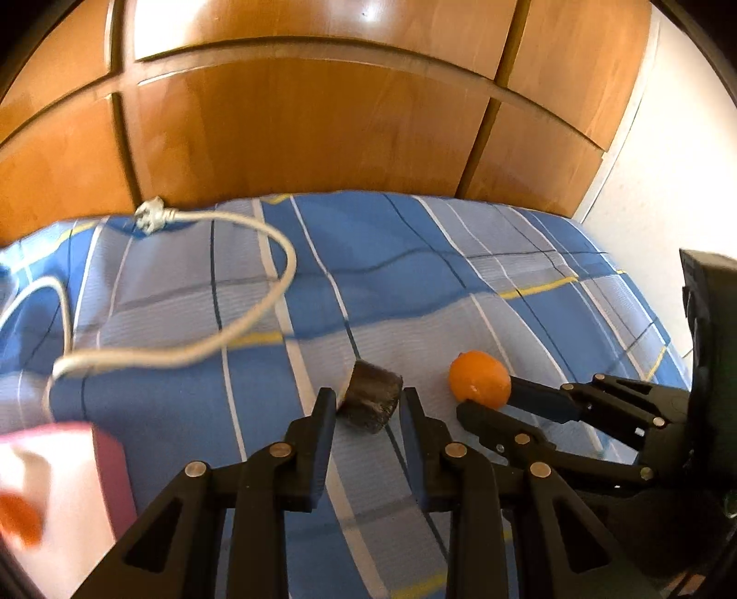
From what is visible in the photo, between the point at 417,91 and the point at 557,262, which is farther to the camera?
the point at 557,262

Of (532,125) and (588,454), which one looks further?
(532,125)

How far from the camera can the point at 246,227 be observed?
0.665 feet

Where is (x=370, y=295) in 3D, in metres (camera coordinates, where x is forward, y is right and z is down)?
(0.192, 0.003, -0.018)

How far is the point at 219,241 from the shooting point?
0.187 metres

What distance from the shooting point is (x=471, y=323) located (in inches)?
7.24

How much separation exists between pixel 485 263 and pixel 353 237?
0.411ft

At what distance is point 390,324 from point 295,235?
10.7cm

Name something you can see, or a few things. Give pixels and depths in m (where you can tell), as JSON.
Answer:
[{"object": "dark brown chunk", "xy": [371, 396], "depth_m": 0.118}, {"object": "white cord", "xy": [244, 323]}]

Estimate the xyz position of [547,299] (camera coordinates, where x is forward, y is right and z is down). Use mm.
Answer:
(235, 176, -21)

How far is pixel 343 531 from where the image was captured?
0.105 metres

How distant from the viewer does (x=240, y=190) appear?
0.780 feet

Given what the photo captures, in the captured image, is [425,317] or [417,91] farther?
[417,91]

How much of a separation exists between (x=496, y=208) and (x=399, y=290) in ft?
0.807

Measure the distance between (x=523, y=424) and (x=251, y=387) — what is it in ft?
0.445

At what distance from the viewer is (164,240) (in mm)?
185

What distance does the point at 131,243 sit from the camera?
0.607 ft

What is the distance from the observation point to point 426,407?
0.497 feet
